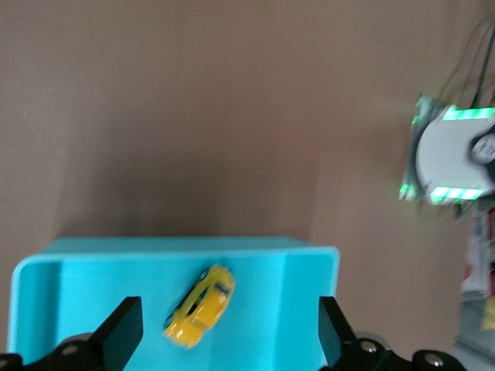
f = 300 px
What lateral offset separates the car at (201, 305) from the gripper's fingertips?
About 1.8 in left, I think.
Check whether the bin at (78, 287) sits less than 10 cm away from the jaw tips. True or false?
false
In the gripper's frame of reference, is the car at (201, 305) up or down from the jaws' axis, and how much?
The up/down move of the end effector in its own frame that lines it up with the car at (201, 305) is 3.5 in down.
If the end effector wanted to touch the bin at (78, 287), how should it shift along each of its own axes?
Go 7.1 in left, 2.4 in down and 6.3 in forward.
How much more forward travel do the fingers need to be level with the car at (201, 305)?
6.8 in in the pointing direction.
